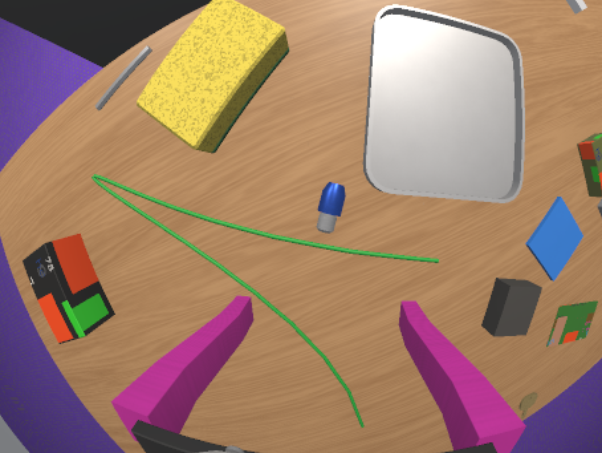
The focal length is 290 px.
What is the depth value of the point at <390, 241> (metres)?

0.219

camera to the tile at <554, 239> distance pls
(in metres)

0.204

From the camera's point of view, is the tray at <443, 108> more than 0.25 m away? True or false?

false

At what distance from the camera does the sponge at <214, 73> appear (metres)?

0.170

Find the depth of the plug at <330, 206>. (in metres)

0.200

